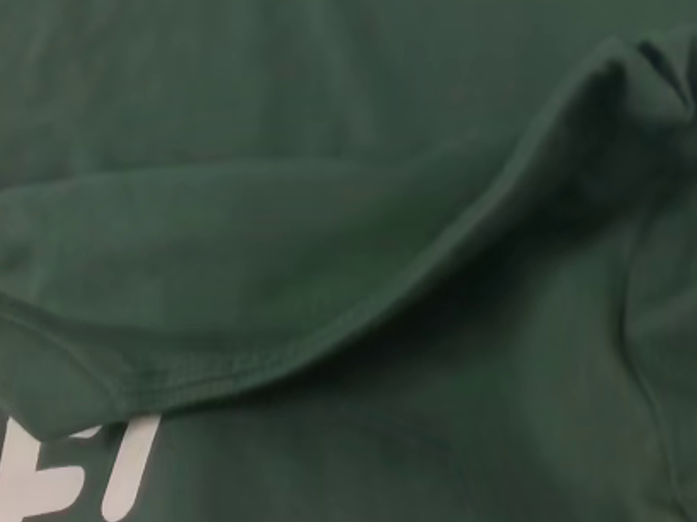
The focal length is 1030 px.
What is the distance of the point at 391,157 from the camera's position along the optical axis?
29.7 cm

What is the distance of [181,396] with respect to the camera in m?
0.268

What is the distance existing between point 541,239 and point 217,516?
10.3 cm

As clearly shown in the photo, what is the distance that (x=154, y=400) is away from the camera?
27.1 cm

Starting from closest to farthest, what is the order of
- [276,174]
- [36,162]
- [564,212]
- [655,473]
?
[655,473], [564,212], [276,174], [36,162]

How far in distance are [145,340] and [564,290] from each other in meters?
0.112

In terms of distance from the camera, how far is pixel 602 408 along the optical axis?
0.751ft

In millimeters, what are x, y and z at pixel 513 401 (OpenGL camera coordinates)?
(38, -33, -239)

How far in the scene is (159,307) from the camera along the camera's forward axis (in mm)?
279

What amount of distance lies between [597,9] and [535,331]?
0.109m

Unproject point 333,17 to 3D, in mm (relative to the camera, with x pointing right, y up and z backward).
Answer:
(-5, 79, -336)

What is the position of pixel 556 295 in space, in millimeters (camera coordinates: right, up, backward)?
(50, -8, -248)

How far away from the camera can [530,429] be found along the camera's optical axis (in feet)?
0.764

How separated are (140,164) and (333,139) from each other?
6.6 centimetres

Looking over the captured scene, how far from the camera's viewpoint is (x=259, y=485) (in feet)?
0.820

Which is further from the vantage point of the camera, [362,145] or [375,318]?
[362,145]

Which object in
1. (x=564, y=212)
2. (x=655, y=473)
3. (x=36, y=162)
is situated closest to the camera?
(x=655, y=473)

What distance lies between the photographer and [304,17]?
0.341 m

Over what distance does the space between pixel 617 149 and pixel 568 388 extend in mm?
57

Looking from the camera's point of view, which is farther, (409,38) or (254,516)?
(409,38)

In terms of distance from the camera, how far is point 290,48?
13.22 inches

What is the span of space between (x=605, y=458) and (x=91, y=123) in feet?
0.684

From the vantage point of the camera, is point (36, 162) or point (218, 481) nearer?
point (218, 481)
